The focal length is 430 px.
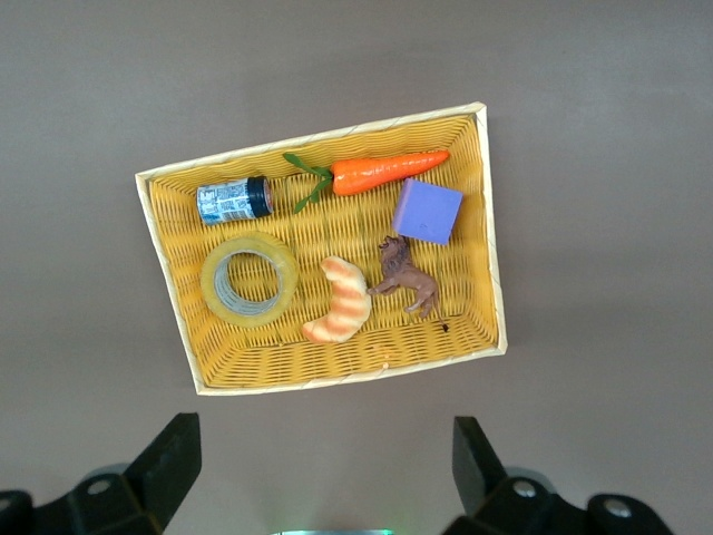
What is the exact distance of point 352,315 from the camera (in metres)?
0.520

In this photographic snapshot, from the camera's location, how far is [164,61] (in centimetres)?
50.2

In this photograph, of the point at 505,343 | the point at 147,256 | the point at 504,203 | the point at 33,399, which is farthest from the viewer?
the point at 33,399

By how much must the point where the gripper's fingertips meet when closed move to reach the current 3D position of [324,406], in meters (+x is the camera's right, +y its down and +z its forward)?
(-0.036, 0.124, 0.415)

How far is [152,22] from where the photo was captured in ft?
1.619

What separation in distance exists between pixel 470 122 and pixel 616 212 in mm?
222

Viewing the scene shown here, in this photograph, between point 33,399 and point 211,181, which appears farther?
point 33,399

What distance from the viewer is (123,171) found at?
53.2 cm

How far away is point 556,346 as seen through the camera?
21.57 inches

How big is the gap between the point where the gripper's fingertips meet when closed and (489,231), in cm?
34.5

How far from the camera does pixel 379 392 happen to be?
1.874ft

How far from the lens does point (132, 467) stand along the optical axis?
11.5 centimetres

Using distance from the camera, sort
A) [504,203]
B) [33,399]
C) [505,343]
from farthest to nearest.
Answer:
[33,399], [504,203], [505,343]

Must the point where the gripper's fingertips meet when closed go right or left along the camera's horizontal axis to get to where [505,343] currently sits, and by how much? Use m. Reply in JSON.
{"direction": "right", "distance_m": 0.174}

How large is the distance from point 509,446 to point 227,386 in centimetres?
37.9

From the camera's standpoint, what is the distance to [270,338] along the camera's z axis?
0.567 m

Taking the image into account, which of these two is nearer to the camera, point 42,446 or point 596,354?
point 596,354

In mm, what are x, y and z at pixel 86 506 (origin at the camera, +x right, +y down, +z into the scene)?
(-63, 54, 98)

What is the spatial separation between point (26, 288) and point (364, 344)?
0.455m

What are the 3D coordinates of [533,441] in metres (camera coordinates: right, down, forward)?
(0.234, 0.232, 0.576)

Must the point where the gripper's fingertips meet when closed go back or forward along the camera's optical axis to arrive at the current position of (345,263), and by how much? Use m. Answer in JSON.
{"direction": "forward", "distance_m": 0.361}

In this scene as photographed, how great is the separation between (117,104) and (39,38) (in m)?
0.110

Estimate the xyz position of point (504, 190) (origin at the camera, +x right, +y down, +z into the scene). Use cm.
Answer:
(17.2, -9.4, 51.3)

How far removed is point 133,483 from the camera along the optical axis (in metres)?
0.113

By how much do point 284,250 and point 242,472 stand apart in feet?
1.082

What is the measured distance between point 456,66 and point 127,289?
496mm

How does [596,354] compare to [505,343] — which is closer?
[505,343]
